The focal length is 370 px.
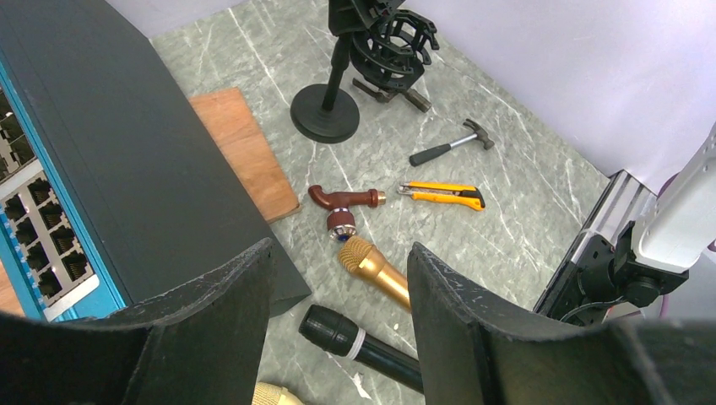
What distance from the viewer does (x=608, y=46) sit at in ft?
1.97

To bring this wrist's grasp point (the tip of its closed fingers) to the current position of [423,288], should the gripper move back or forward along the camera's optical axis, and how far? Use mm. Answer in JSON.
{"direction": "back", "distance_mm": 37}

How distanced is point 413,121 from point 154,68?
393 mm

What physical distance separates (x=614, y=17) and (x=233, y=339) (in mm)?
731

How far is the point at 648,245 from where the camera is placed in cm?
41.7

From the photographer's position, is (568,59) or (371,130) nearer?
(371,130)

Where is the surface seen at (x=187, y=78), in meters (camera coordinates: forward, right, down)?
(0.550, -0.257, -0.192)

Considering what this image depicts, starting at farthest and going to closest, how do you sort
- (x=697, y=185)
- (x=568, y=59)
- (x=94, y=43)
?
(x=568, y=59) > (x=697, y=185) > (x=94, y=43)

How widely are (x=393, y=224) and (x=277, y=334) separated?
8.59 inches

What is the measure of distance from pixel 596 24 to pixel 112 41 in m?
0.69

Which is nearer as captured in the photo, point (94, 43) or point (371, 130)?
point (94, 43)

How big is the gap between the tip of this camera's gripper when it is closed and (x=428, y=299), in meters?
0.05

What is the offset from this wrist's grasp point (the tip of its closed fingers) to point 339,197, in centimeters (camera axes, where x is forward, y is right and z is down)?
(35.6, -1.9, -2.7)

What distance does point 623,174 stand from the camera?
0.70 metres

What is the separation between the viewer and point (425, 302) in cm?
10.8

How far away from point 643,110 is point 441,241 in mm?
438

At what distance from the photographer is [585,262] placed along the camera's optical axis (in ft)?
1.89

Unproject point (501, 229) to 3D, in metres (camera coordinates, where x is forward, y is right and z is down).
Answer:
(0.575, 0.228, 0.040)

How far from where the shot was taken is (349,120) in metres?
0.58

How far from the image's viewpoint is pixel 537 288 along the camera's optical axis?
0.55 meters

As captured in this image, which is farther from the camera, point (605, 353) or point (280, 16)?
point (280, 16)

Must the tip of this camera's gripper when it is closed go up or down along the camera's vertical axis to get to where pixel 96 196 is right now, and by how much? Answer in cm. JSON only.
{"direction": "up", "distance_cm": 2.2}

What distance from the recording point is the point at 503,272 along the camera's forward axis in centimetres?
54.2

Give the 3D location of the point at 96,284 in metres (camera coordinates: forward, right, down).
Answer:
(0.153, -0.111, 0.034)

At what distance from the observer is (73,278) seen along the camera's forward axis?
0.517ft

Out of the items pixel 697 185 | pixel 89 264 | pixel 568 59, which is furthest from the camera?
pixel 568 59

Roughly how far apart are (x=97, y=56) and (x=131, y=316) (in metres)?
0.33
